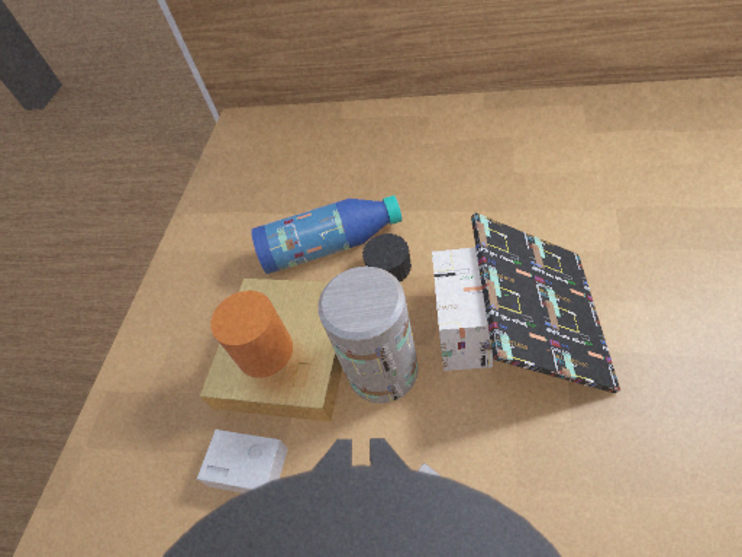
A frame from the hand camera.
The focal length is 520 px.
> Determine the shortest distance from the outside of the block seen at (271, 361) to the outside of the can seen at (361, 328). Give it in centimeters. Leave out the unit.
0.7
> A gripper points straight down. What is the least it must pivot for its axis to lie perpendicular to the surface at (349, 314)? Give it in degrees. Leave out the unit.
0
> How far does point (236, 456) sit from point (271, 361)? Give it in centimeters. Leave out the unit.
8.2
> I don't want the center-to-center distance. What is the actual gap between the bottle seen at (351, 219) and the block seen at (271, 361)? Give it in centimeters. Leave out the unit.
1.5
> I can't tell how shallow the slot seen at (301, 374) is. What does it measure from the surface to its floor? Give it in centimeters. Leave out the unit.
0.3
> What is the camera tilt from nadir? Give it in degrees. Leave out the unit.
38
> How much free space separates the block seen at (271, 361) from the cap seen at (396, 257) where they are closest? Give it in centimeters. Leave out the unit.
2.7
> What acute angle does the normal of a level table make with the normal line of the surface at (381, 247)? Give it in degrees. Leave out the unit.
0
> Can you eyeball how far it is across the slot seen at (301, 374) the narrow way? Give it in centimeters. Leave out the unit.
1.2
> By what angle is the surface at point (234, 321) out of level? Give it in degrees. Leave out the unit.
0
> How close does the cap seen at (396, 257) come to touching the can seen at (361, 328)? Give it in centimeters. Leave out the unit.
6.5
